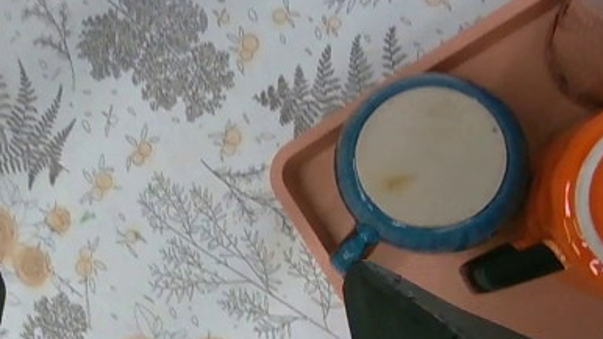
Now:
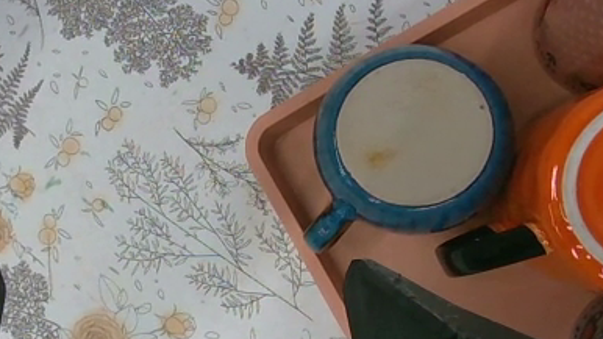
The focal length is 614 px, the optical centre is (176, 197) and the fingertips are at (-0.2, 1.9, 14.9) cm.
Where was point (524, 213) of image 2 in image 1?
[541, 230]
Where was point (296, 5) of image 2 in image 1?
[313, 38]
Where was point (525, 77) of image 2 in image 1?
[541, 97]
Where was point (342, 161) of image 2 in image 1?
[363, 187]
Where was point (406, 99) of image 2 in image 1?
[421, 125]
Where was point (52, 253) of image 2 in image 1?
[89, 284]
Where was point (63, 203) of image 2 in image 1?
[98, 236]
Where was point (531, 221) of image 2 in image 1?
[548, 238]
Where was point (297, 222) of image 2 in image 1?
[323, 246]
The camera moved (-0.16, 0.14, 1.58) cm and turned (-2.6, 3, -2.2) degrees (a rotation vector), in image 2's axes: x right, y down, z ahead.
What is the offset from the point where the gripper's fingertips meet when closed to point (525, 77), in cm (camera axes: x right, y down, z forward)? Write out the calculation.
Same point in image 1: (541, 97)
Lens distortion: small
With the camera's turn undone = (541, 97) rotated by (2.6, -3, 2.2) degrees = (505, 85)
Shift in x = 505 − 525 = -20 px
Pixels from centre = 505 − 176 = 329 px
Depth = (focal length × move right − pixels from centre × move ahead) / shift = (614 × (-0.16) − 329 × 1.58) / (-20) = (-98.24 − 519.82) / (-20) = -618.06 / (-20) = 30.9 cm
Right of the camera ≈ 17.8 cm
Down from the camera ≈ -6.1 cm
From the fingertips = (right, down, depth) − fingertips = (17.8, -6.1, 30.9) − (-0.2, 1.9, 14.9) = (18.0, -8.0, 16.0) cm
Between the fingers? no
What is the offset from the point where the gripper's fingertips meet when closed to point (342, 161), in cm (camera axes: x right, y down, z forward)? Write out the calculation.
Same point in image 1: (363, 187)
Lens distortion: small, but the parallax is too slight for a reliable depth
Estimated depth ≈ 26.4 cm
Right of the camera = (x − centre x) × depth / focal length = (342 − 176) × 26.4 / 614 = 7.1 cm
Down from the camera = (y − centre y) × depth / focal length = (161 − 197) × 26.4 / 614 = -1.5 cm
From the fingertips = (right, down, depth) − fingertips = (7.1, -1.5, 26.4) − (-0.2, 1.9, 14.9) = (7.3, -3.4, 11.5) cm
Between the fingers? no
